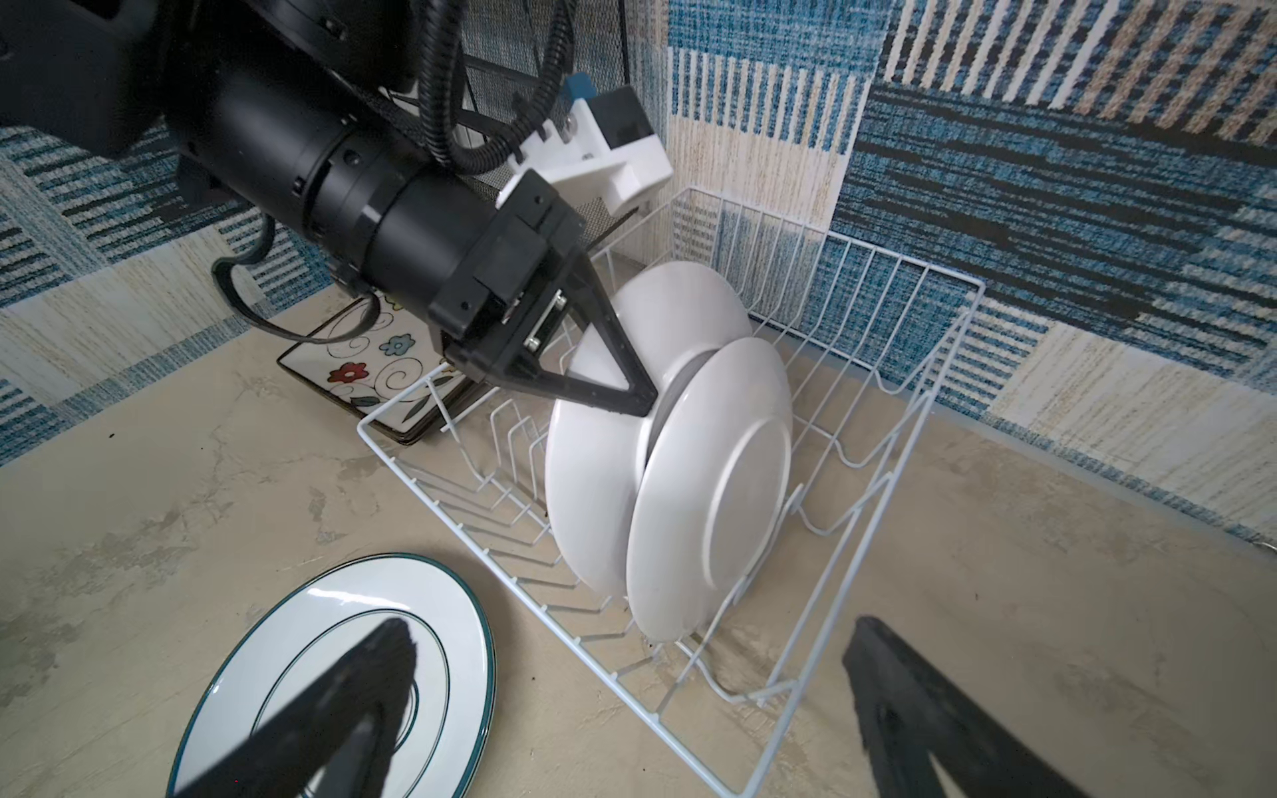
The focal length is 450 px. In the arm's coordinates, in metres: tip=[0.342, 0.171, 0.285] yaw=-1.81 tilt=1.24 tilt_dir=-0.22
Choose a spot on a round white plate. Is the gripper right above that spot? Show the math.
Round white plate: pixel (711, 491)
Going straight down, the gripper lands at: (644, 789)
Error right in the picture: about 0.043 m
Error up in the picture: about 0.111 m
Picture right, in the arm's axes = (cos(yaw), sin(yaw)) = (cos(-1.81), sin(-1.81)) = (-0.237, -0.972)
Picture up, in the arm's axes = (-sin(yaw), cos(yaw)) = (0.972, -0.237)
Move = error right * picture right + error up * picture up = 0.043 * (-0.237, -0.972) + 0.111 * (0.972, -0.237) = (0.098, -0.068) m
New position = tip + move = (0.342, 0.171) + (0.098, -0.068) = (0.440, 0.103) m
Distance to move = sqrt(0.098^2 + (-0.068)^2) = 0.119 m
Lined up (within 0.02 m)? 0.119 >= 0.02, so no
